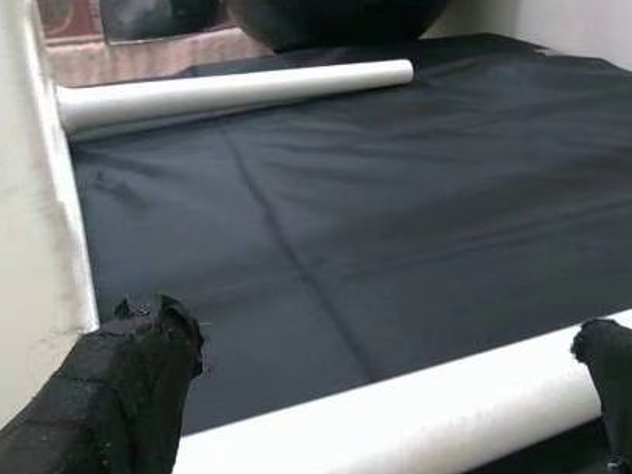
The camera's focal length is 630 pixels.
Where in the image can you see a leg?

(470, 402)

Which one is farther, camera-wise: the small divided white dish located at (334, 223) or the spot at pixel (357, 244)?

not in this picture

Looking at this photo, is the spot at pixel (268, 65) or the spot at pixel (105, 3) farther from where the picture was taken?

the spot at pixel (105, 3)

